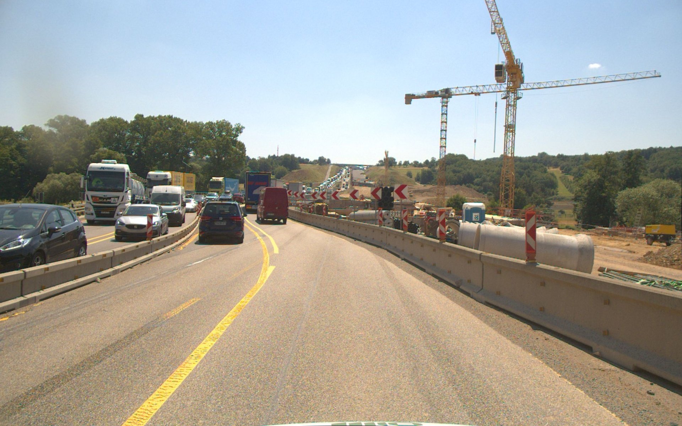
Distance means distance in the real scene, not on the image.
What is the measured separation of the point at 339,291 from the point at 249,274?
3.18 m

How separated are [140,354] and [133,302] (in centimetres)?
342

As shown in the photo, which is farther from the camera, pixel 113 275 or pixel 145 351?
pixel 113 275

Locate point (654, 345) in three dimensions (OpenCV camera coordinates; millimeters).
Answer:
(2993, 1261, 5581)

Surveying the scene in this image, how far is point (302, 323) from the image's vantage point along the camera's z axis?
25.6ft

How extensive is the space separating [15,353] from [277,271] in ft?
26.9

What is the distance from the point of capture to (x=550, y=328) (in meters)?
7.56

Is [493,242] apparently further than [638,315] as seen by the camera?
Yes

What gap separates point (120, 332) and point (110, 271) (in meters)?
5.64

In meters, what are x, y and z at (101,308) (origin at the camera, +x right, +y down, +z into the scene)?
(-3.62, 1.40, 8.50)

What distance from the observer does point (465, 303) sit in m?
9.50

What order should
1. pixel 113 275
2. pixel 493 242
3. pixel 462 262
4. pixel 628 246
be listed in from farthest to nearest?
pixel 628 246, pixel 493 242, pixel 113 275, pixel 462 262

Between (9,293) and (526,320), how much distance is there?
24.0ft

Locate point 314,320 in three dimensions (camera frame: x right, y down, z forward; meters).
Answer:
(-0.45, 1.48, 8.00)

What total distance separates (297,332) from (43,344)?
290cm

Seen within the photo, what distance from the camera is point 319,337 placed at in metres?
6.91

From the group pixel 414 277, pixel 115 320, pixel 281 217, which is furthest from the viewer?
pixel 281 217

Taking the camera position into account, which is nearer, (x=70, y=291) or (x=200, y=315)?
(x=200, y=315)

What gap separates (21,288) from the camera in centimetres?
846

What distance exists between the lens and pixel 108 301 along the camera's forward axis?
9.11m

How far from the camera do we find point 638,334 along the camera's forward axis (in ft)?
19.1

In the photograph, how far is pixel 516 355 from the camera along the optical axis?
6.25 m

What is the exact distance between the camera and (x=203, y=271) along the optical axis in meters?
13.6
